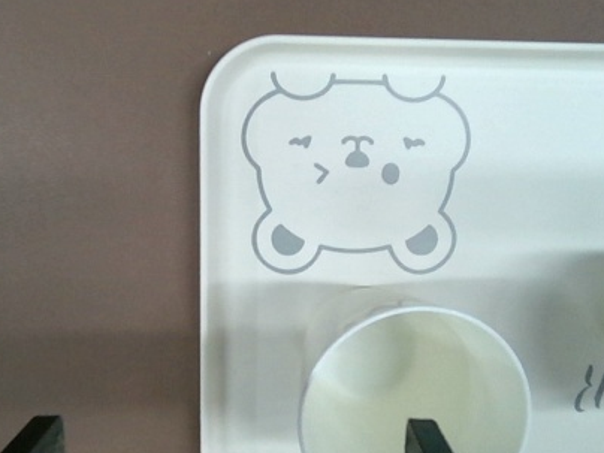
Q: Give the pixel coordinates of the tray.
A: (535, 118)
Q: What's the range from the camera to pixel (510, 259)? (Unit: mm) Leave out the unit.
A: 276
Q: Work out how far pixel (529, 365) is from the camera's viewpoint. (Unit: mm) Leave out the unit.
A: 282
